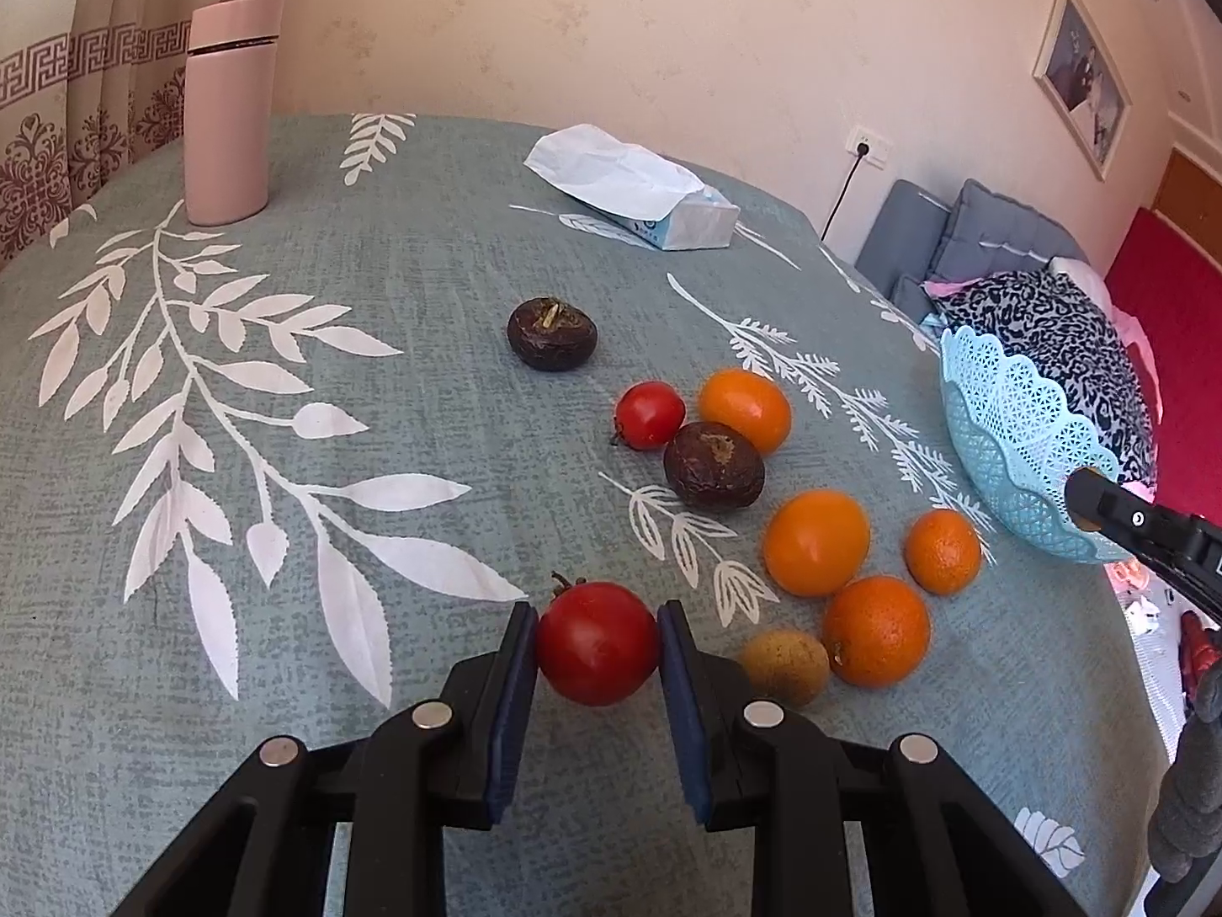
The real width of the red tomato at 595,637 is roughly 0.026 meters.
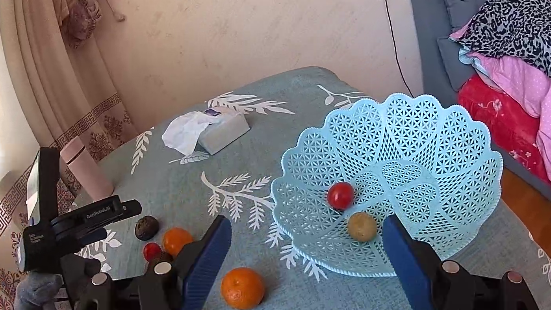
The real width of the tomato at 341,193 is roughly 0.027 meters.
